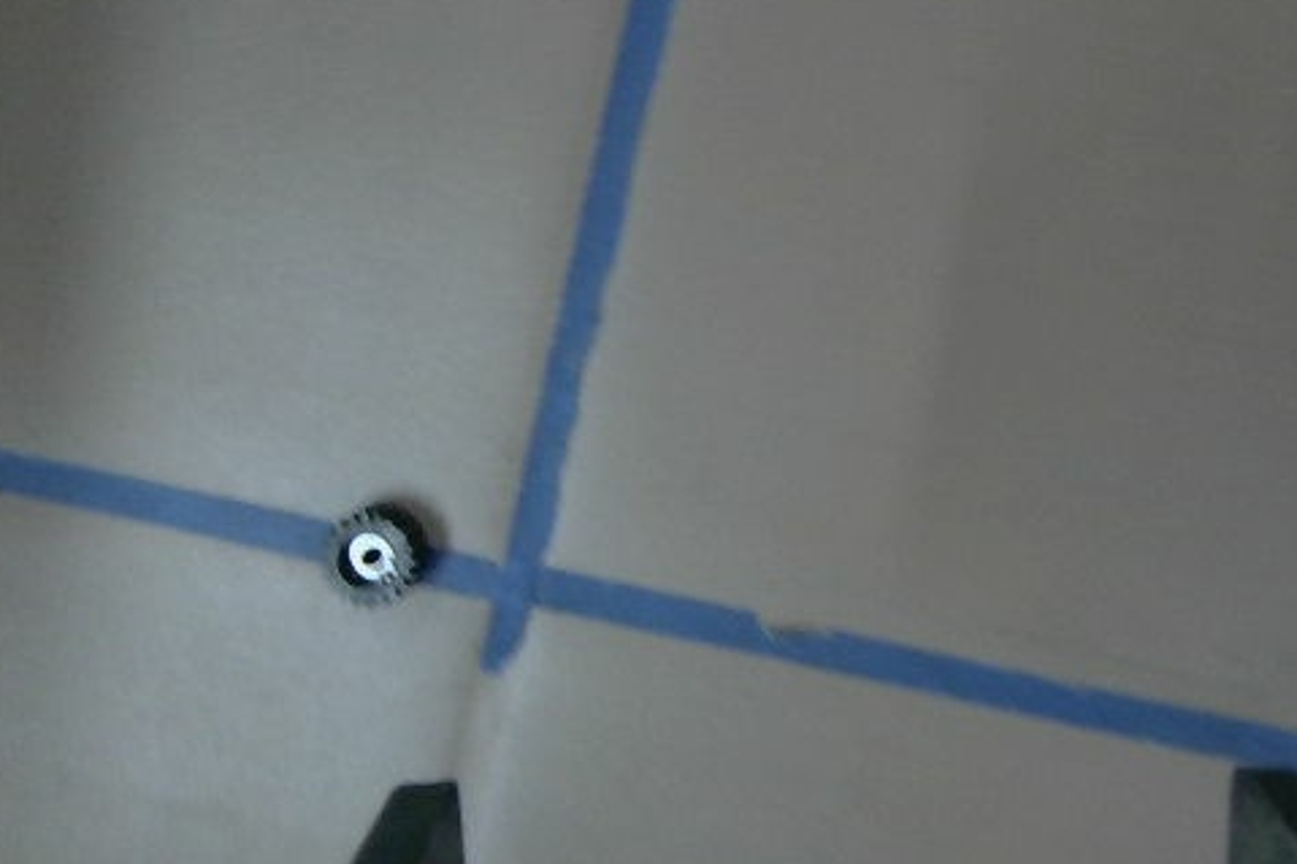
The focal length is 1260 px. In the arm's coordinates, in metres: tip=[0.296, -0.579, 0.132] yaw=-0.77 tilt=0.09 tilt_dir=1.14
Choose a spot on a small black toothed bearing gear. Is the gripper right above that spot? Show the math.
Small black toothed bearing gear: at (380, 551)
Where the gripper would land: (816, 589)
Error right in the image: about -0.098 m
Error up in the image: about 0.011 m
Image right, in the arm's axes = (cos(yaw), sin(yaw)) = (cos(-0.77), sin(-0.77)) = (0.718, -0.696)
Image up, in the arm's axes = (-sin(yaw), cos(yaw)) = (0.696, 0.718)
Move = error right * image right + error up * image up = -0.098 * (0.718, -0.696) + 0.011 * (0.696, 0.718) = (-0.063, 0.076) m
New position = tip + move = (0.296, -0.579) + (-0.063, 0.076) = (0.233, -0.503) m
Length of the move = sqrt((-0.063)^2 + 0.076^2) = 0.099 m
Lined up (within 0.02 m)? 0.099 >= 0.02, so no
